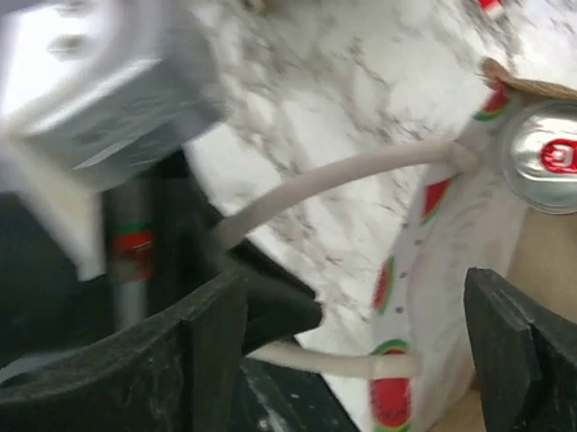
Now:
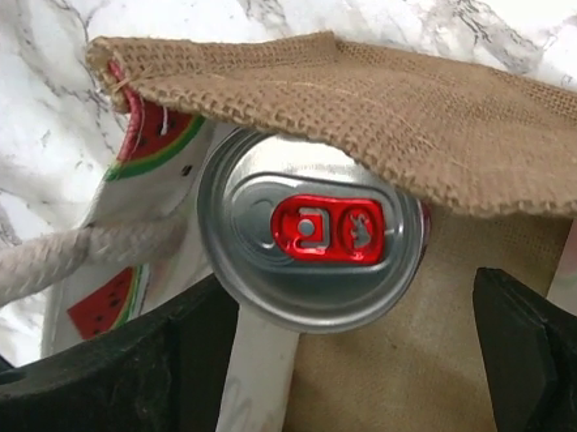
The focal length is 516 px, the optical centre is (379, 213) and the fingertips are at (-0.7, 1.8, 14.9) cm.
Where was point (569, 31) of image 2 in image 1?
out of view
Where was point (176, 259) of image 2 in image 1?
[475, 180]
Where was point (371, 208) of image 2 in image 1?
out of view
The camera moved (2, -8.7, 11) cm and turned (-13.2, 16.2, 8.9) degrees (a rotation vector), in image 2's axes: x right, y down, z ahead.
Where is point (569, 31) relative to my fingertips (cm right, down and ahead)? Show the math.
Same point in image 1: out of view, so can't triangulate
Estimated depth ≈ 21.3 cm
Right of the camera = (x − centre x) × depth / focal length = (569 − 379) × 21.3 / 516 = 7.8 cm
Down from the camera = (y − centre y) × depth / focal length = (31 − 213) × 21.3 / 516 = -7.5 cm
Offset = (right, down, depth) − fingertips = (7.8, -7.5, 21.3) − (-0.7, 1.8, 14.9) = (8.5, -9.3, 6.4) cm
Would closing now pinch that exact spot? no
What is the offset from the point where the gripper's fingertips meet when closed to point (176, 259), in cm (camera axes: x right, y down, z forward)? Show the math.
Same point in image 1: (475, 180)
Lens distortion: small
Corrected for the turn = (475, 180) rotated by (13.2, -16.2, -8.9) degrees = (313, 54)
Shift in y = 54 − 259 = -205 px
Pixels from centre = 54 − 213 = -159 px
Depth = (focal length × move down − pixels from centre × move ahead) / shift = (516 × (-8.7) − (-159) × 11) / (-205) = (-4489.2 − (-1749)) / (-205) = -2740.2 / (-205) = 13.4 cm
Right of the camera = (x − centre x) × depth / focal length = (176 − 379) × 13.4 / 516 = -5.3 cm
Down from the camera = (y − centre y) × depth / focal length = (259 − 213) × 13.4 / 516 = 1.2 cm
Offset = (right, down, depth) − fingertips = (-5.3, 1.2, 13.4) − (-0.7, 1.8, 14.9) = (-4.6, -0.6, -1.5) cm
Would closing now pinch that exact spot? maybe
